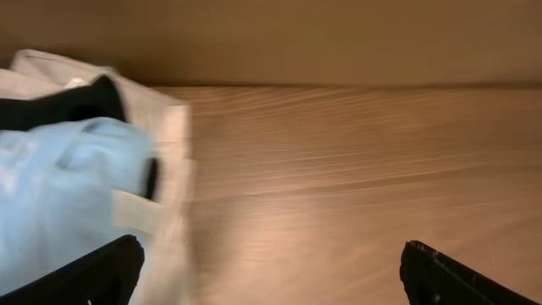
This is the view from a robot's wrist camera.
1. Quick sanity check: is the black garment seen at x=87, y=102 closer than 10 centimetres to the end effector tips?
No.
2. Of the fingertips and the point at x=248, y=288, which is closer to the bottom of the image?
The point at x=248, y=288.
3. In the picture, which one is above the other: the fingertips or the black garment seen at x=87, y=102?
The black garment seen at x=87, y=102.
